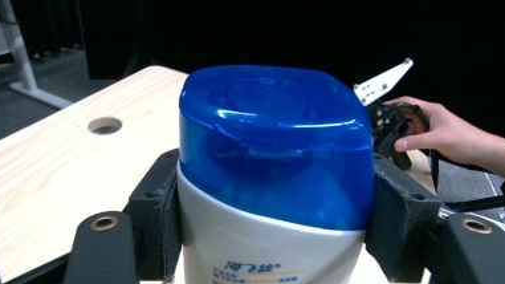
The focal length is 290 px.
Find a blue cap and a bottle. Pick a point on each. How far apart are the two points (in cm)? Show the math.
Blue cap: at (276, 146), depth ≈ 6.3 cm
Bottle: at (276, 175), depth ≈ 6.6 cm
Offset across the image ≈ 0.7 cm
Depth offset = 6.6 - 6.3 = 0.3 cm
Total distance = √(offset across the image² + depth offset²) = √(0.7² + 0.3²) = 0.8 cm
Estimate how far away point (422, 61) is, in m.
0.838
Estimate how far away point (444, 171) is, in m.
1.690
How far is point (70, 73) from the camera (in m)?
1.823
